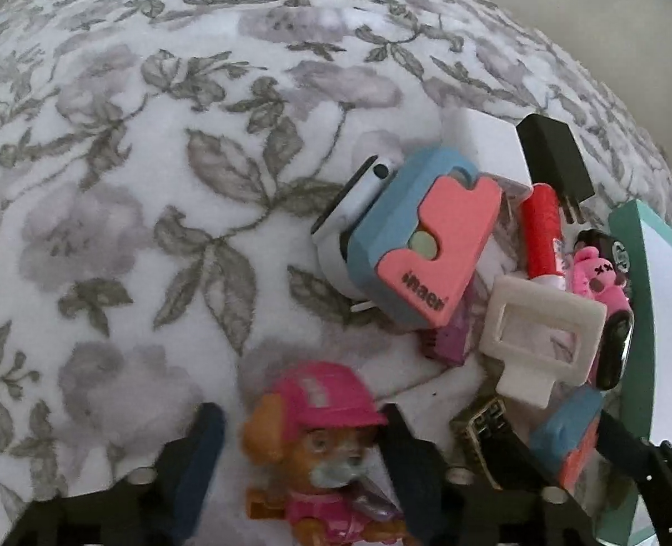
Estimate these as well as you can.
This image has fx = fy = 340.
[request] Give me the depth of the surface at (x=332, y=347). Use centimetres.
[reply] 12.7 cm.
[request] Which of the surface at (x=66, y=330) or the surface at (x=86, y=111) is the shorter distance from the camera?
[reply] Going with the surface at (x=66, y=330).
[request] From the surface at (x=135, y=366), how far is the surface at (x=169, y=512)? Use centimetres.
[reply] I'd say 6.8 cm.
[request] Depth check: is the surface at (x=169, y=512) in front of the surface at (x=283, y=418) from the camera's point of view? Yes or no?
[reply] Yes
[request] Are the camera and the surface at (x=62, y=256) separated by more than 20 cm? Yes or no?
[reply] No
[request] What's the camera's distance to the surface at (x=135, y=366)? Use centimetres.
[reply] 10.9 cm.
